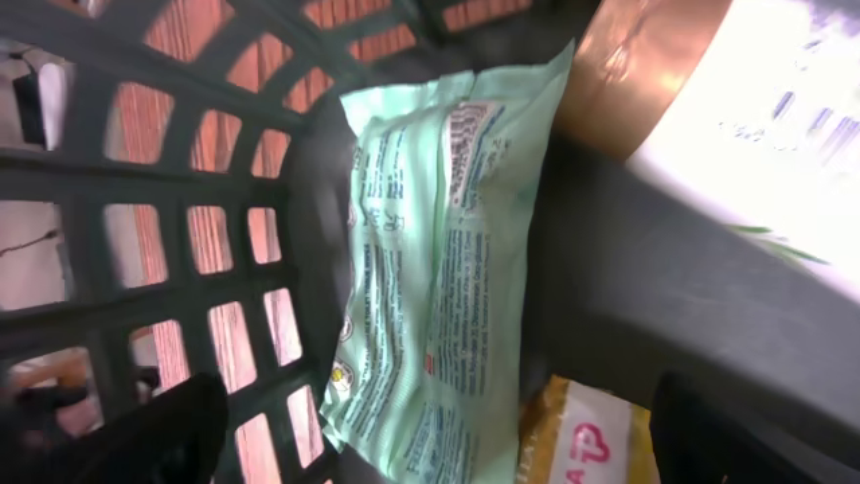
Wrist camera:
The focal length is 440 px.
Which vertical direction in image space increases the gripper's clearance from the mint-green packet at (430, 256)? Answer in JSON.

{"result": "down"}

Need to move the gripper away from the yellow packet at (585, 437) — which way sideways should it go? Answer in JSON.

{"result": "left"}

Going by the photo, to move the yellow packet at (585, 437) to where the mint-green packet at (430, 256) is, would you go right or left? Answer in JSON.

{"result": "left"}

With respect to the picture, does the yellow packet at (585, 437) head down or up to reach the mint-green packet at (430, 256)? Answer in JSON.

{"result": "up"}

